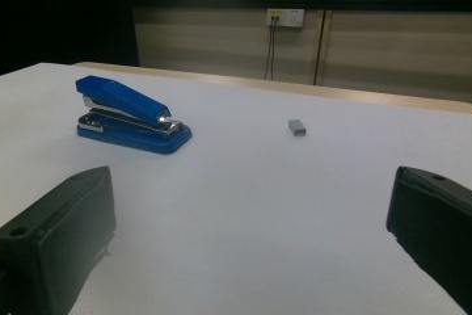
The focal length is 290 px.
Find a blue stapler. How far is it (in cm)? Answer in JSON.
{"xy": [126, 121], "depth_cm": 30.5}
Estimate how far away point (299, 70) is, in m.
1.454
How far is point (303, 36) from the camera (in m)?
1.368
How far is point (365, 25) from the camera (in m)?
1.266
